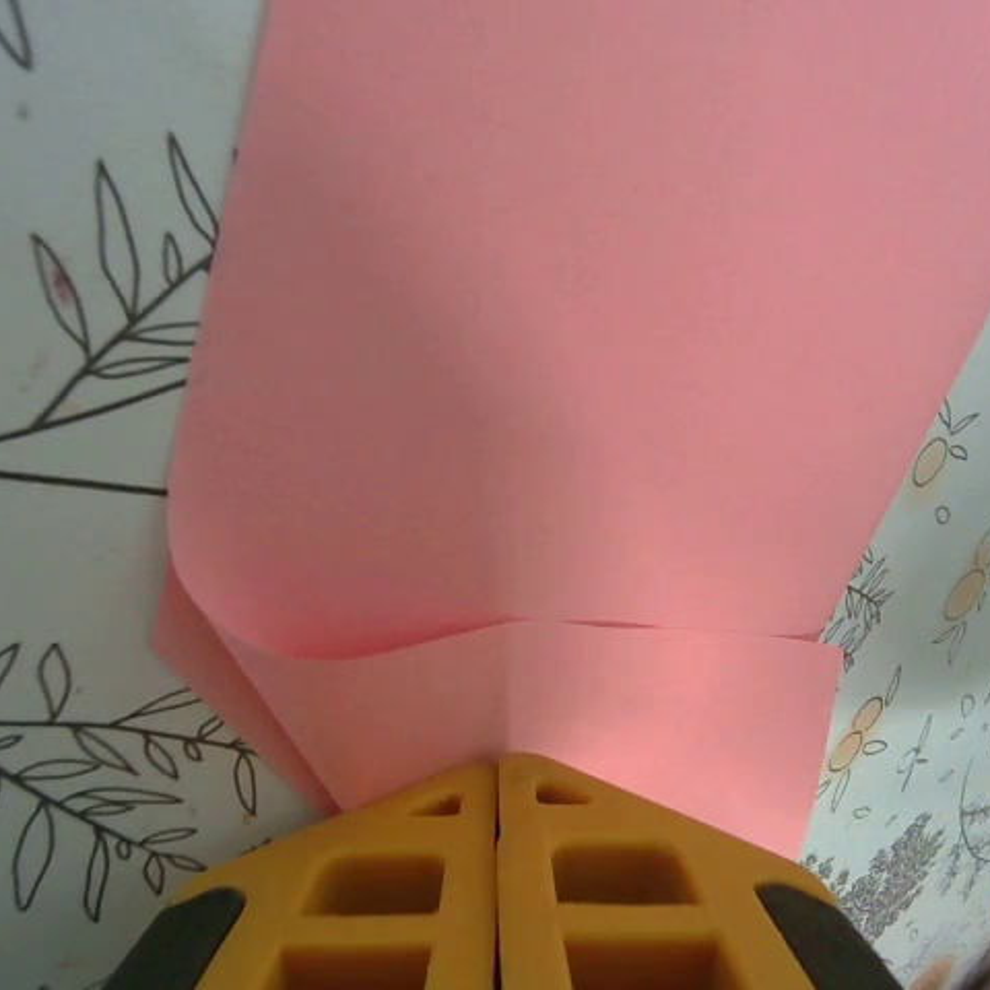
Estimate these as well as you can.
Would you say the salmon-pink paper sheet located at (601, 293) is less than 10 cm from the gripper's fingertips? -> yes
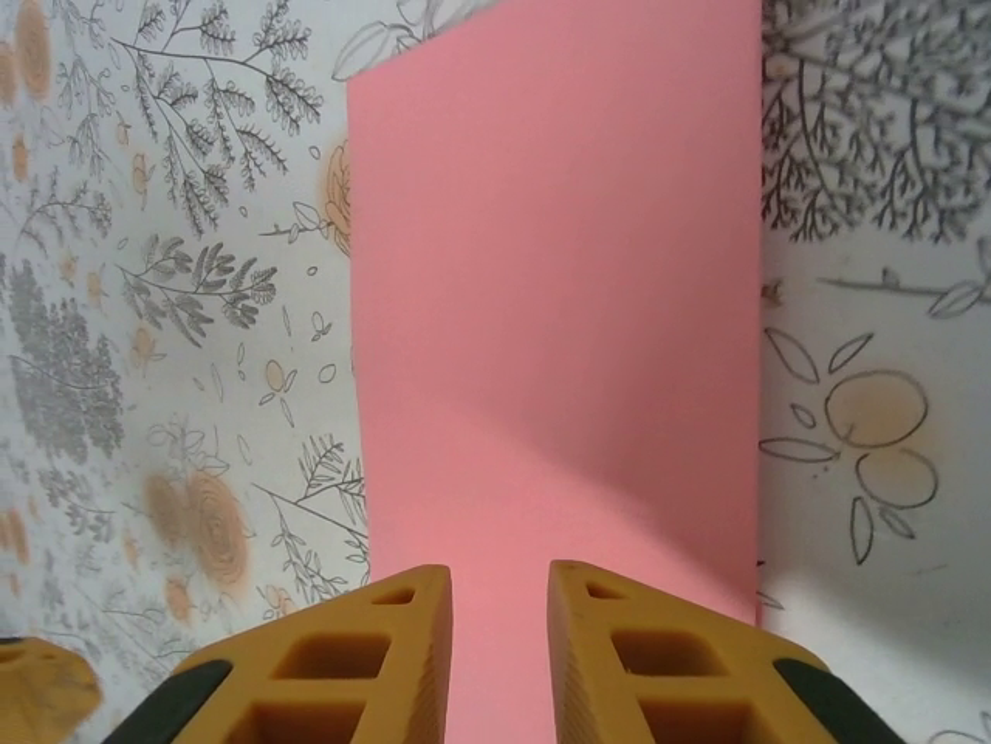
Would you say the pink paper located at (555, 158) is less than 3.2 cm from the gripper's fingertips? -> no
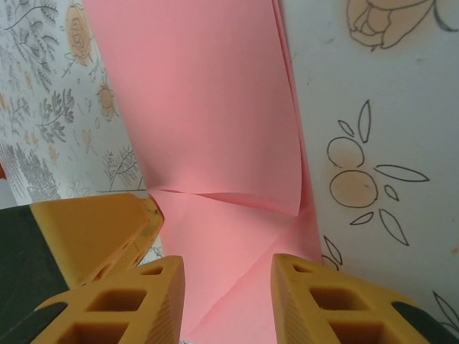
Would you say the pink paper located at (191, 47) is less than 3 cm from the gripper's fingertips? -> no
